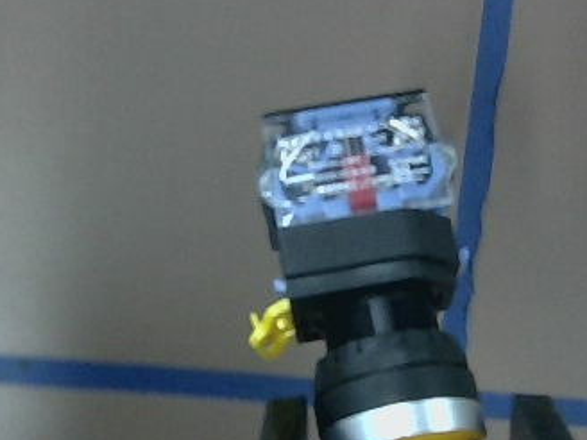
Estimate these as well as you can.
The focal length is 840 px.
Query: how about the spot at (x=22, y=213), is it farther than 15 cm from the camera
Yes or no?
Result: yes
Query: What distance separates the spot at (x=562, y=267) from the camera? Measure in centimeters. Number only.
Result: 26.8
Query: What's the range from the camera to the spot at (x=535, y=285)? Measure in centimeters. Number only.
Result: 26.8
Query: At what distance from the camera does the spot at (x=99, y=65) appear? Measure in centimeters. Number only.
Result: 27.0
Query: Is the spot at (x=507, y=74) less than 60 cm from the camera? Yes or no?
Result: yes
